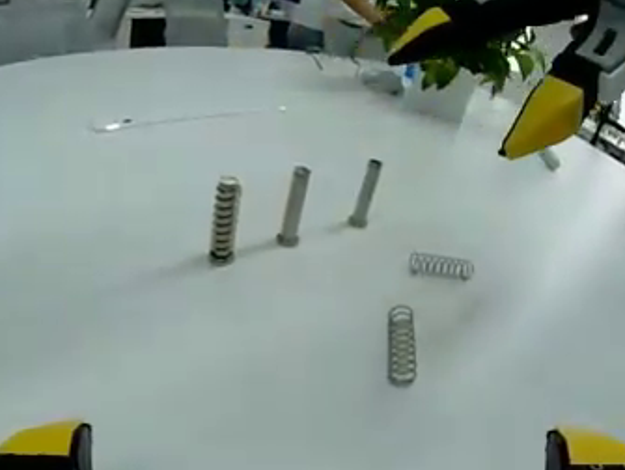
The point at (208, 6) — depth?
approximately 85.1 in
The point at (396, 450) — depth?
approximately 6.5 in
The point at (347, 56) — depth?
approximately 58.1 in
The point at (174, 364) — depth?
approximately 7.1 in
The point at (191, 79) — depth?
approximately 26.5 in
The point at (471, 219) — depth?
approximately 15.8 in
